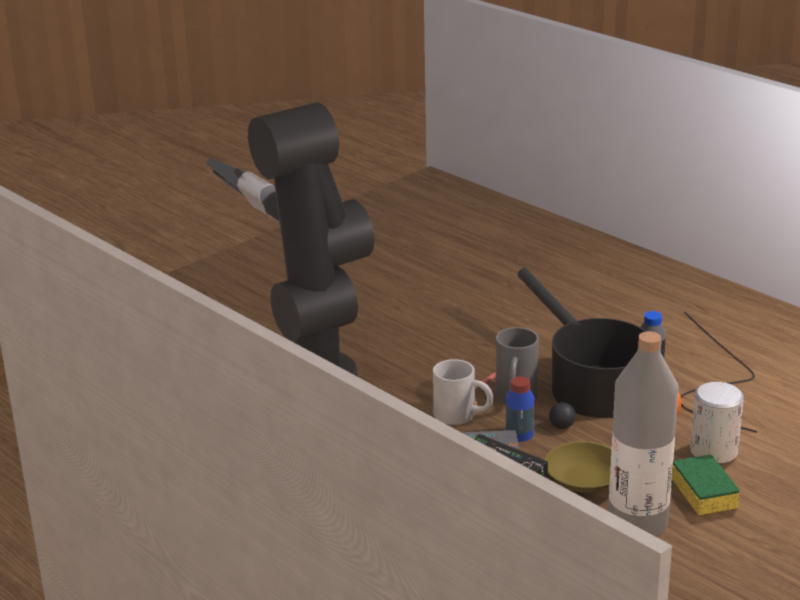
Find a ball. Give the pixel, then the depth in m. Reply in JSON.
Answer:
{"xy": [562, 415], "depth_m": 2.377}

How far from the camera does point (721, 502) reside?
7.181 ft

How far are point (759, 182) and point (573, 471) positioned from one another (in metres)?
0.75

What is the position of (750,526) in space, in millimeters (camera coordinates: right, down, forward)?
(512, 331, 2165)

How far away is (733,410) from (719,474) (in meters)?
0.10

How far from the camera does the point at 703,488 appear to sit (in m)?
2.19

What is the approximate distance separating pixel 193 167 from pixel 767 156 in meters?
2.77

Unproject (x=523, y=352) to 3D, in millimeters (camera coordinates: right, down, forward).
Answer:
(202, 86, 2421)

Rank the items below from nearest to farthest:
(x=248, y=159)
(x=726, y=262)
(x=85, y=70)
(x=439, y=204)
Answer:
(x=726, y=262) < (x=439, y=204) < (x=248, y=159) < (x=85, y=70)

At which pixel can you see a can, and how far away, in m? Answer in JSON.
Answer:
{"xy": [716, 421], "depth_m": 2.265}

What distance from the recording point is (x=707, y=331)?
267.2 centimetres

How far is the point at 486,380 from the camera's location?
2528mm

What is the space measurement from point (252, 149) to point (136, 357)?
37.9 centimetres

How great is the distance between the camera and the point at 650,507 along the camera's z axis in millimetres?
2121

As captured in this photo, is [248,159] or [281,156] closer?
[281,156]

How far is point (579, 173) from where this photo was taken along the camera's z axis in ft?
9.96

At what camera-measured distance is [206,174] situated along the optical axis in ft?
16.46

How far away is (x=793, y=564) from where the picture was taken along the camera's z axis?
6.845 ft

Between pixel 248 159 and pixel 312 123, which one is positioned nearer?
pixel 312 123
